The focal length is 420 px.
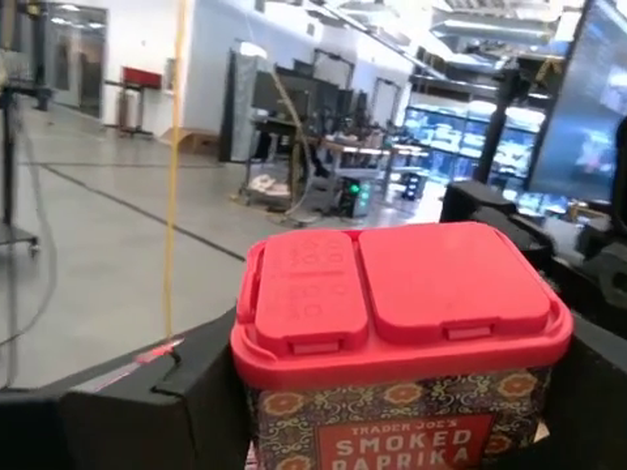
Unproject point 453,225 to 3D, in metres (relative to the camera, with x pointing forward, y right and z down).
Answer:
(0.100, 0.034, -0.002)

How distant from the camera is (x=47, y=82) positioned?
218.6cm

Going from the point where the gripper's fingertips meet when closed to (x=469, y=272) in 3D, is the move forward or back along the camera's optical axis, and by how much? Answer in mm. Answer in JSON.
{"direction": "back", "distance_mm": 22}

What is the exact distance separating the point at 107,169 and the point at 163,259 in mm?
2480

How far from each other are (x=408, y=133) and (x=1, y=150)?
4242mm

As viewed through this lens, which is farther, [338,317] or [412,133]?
[412,133]

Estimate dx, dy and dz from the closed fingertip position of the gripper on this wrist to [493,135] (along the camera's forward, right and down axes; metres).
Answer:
(0.953, 0.448, -0.281)

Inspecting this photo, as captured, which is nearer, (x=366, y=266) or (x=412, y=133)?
(x=366, y=266)

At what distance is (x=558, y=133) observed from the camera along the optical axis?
858mm

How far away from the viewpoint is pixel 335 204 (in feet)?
16.58

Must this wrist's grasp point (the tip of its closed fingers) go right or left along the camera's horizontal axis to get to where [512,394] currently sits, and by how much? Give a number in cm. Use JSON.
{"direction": "right", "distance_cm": 1.9}

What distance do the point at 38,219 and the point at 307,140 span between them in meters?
2.63

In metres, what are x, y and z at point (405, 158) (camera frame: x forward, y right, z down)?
(5.442, 1.211, -0.996)

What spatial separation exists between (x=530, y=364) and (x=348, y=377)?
0.115 feet

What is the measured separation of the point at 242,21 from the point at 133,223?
3453 mm

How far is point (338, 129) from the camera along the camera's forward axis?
17.008ft

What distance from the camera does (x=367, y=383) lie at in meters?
0.08

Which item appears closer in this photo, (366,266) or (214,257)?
(366,266)

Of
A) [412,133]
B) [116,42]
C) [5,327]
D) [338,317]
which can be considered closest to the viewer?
[338,317]

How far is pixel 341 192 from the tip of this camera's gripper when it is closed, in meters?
5.00

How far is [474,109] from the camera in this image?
5.19 meters

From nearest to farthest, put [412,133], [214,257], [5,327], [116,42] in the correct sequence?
[5,327], [214,257], [412,133], [116,42]

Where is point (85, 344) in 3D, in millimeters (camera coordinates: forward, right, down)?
(1907, -974, 470)

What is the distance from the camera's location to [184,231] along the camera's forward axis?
352.8cm

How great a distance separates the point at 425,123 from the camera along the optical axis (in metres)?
5.36

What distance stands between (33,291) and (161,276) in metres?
0.64

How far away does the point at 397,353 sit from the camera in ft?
0.25
